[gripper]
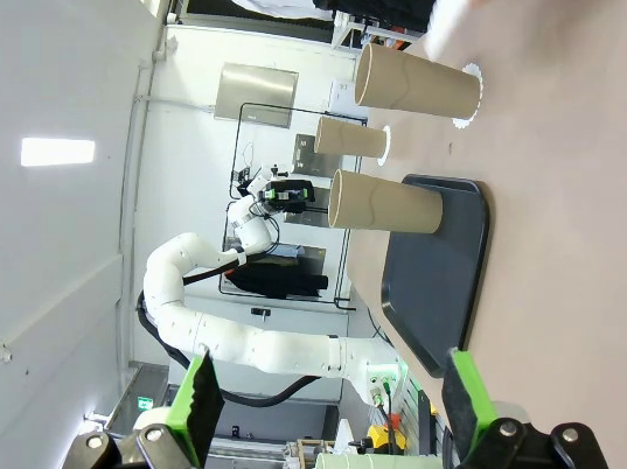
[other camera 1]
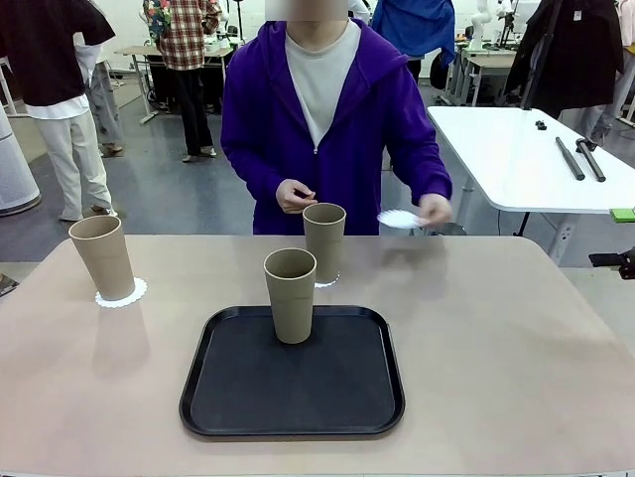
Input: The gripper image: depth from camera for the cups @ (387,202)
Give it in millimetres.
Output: around 580 millimeters
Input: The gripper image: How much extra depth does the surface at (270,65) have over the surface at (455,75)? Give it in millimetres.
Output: around 3687 millimeters
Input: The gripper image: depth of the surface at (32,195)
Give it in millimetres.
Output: around 2338 millimeters
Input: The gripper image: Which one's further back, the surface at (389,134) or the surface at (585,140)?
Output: the surface at (389,134)
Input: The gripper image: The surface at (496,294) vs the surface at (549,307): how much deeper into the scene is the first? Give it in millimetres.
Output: around 94 millimeters
